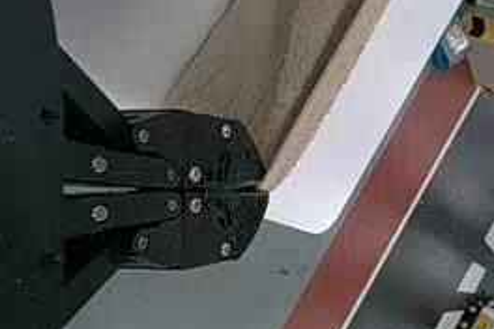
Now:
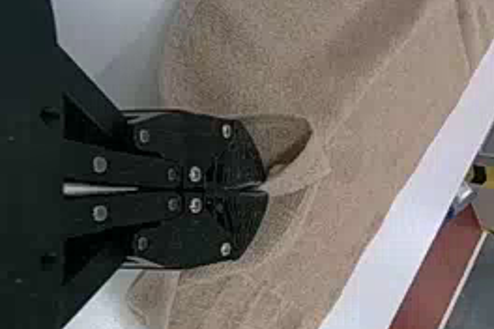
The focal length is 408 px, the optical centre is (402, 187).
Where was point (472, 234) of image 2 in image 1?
[465, 89]
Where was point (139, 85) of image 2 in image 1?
out of view
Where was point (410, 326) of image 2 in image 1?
[402, 172]
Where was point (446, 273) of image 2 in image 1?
[437, 126]
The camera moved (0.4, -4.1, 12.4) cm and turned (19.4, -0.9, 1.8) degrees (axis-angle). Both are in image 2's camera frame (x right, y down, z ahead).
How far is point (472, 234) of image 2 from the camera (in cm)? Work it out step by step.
Same point in image 1: (465, 89)
Lens distortion: small
With the camera's turn undone = (465, 89) rotated by (-19.4, 0.9, -1.8) degrees = (469, 227)
Shift in y = 227 - 234 = -7 px, too small to triangulate
Depth by eye ≈ 306.7 cm
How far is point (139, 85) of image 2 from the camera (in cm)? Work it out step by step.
Same point in image 1: out of view, so can't triangulate
Depth by eye ≈ 22.5 cm
